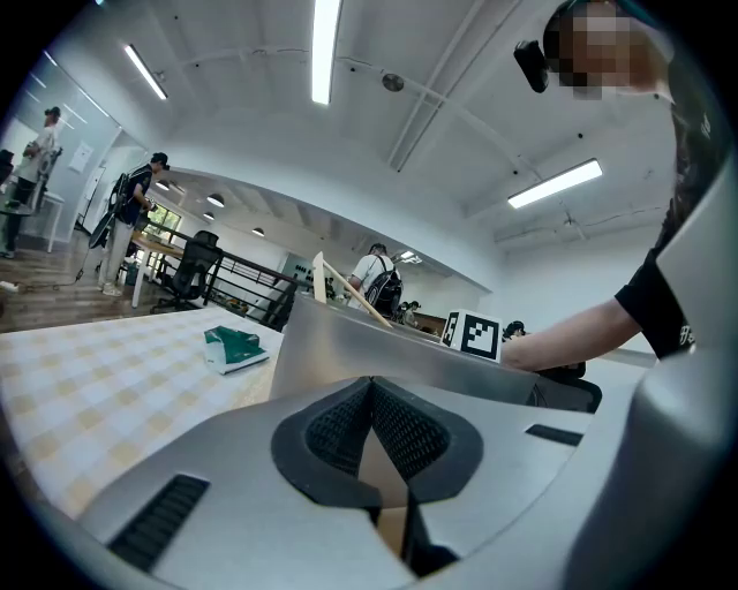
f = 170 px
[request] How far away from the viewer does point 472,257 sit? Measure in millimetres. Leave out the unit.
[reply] 3407
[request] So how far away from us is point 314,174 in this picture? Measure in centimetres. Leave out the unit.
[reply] 275.9
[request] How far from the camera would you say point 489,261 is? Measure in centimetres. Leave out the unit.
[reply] 351.4
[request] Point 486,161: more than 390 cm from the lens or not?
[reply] no
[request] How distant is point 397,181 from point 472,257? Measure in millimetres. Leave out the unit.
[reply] 2215
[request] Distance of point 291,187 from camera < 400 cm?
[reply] yes
